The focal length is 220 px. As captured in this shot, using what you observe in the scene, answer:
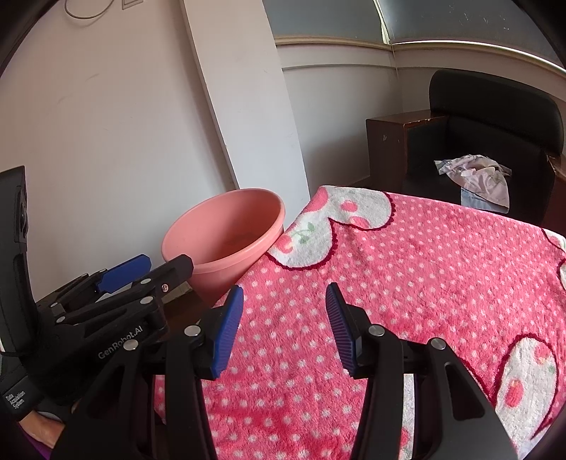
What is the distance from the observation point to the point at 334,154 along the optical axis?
3.860 feet

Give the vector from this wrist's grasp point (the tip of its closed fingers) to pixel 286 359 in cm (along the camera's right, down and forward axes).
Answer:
(0.0, 8.3, 5.1)

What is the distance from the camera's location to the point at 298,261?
0.938 ft

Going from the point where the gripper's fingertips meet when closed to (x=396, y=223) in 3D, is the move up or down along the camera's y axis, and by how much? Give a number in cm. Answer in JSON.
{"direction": "up", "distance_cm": 5.1}

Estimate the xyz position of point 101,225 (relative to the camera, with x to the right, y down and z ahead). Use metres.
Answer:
(-0.757, -0.030, 0.667)

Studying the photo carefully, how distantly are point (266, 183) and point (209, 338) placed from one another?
0.777 meters

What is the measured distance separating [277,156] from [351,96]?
69.9 cm

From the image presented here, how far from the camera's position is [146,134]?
61.9 centimetres

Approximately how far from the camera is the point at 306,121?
100.2 centimetres

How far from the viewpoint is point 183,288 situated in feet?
3.114

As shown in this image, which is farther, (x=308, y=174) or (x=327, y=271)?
(x=308, y=174)

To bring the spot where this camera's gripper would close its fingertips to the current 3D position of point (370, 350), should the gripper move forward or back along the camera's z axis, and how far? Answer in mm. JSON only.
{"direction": "back", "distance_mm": 59}

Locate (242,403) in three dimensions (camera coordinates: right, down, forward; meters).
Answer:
(-0.037, 0.151, 0.146)

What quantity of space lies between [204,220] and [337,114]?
0.997 metres

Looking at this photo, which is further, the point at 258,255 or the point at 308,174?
the point at 308,174

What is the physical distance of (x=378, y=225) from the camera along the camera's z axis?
30.4 cm

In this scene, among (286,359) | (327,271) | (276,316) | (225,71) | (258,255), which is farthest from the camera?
(225,71)

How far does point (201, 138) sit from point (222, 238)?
0.474m

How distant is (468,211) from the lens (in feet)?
0.840

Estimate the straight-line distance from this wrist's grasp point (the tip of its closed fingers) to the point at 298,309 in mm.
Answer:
107

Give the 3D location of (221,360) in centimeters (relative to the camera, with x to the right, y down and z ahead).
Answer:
(-2.4, 4.9, 7.1)

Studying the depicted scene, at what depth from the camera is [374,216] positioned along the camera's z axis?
1.059 ft

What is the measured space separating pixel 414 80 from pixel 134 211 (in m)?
1.761

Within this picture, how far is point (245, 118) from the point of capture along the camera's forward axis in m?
0.660

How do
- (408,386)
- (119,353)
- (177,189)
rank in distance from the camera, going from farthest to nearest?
(177,189) > (408,386) > (119,353)

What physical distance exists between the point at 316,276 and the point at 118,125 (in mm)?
830

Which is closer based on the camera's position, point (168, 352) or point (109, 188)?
point (168, 352)
